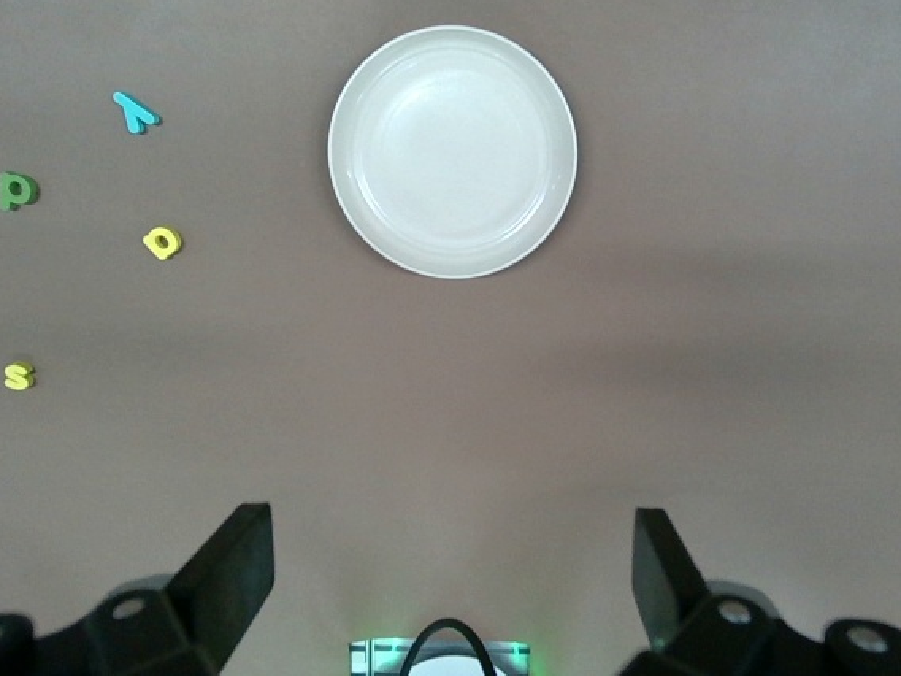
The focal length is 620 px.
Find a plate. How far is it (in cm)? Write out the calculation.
Position in the image: (451, 129)
Opposite edges: (452, 26), (452, 278)
Size in the image = 278 - 26 = 252 px
True size ≈ 20.0 cm
Depth = focal length × true size / size in the image = 620 × 20.0 / 252 = 49.2 cm
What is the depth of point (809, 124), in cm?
51.6
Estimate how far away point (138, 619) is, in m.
0.10
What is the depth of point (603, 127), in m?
0.51
